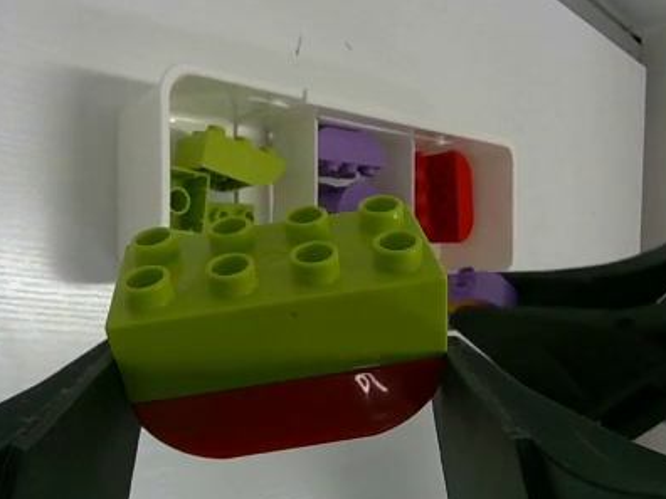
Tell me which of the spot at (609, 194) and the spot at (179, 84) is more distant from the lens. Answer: Of the two, the spot at (609, 194) and the spot at (179, 84), the farther is the spot at (609, 194).
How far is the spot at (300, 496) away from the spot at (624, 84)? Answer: The actual distance between the spot at (300, 496) and the spot at (624, 84) is close to 60.8 cm.
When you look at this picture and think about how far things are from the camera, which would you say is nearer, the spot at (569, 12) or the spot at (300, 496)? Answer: Between the spot at (300, 496) and the spot at (569, 12), the nearer to the camera turns out to be the spot at (300, 496).
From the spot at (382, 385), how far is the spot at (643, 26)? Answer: Between the spot at (382, 385) and the spot at (643, 26), the distance is 84.8 cm.
